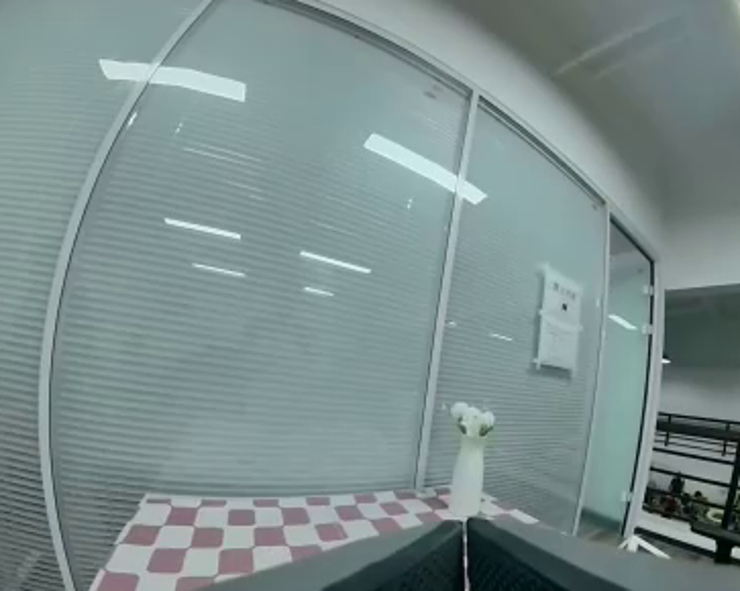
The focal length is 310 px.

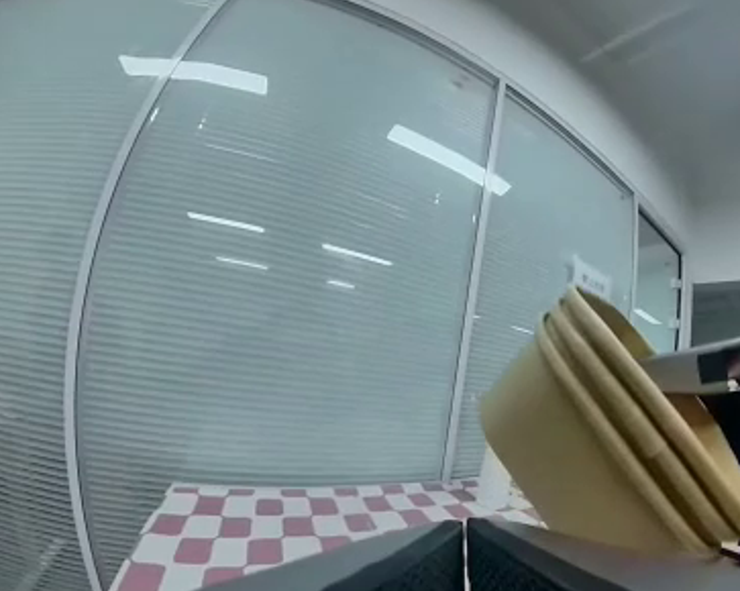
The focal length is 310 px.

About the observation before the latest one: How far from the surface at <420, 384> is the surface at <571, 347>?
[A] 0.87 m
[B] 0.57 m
[A]
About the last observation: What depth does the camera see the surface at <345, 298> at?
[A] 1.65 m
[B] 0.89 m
[B]
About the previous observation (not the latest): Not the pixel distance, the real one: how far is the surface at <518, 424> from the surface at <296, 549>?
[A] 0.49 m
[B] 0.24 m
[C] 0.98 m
[C]
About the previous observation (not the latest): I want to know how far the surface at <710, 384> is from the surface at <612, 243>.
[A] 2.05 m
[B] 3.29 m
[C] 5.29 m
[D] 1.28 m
[B]
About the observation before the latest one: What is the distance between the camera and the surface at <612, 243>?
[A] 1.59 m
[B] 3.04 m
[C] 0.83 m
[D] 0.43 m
[A]
